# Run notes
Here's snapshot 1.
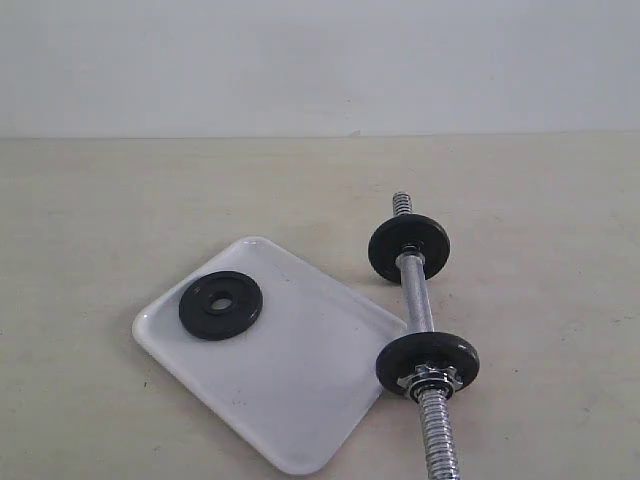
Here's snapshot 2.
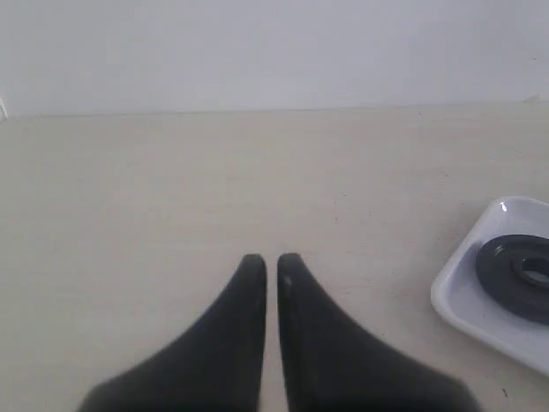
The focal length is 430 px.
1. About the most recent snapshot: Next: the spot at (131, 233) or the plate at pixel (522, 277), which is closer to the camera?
plate at pixel (522, 277)
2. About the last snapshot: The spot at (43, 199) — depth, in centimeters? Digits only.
47.8
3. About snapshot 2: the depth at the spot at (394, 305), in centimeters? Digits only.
35.8
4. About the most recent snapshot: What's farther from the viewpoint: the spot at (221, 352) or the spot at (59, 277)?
spot at (59, 277)
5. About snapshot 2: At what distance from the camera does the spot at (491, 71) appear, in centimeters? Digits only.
62.0
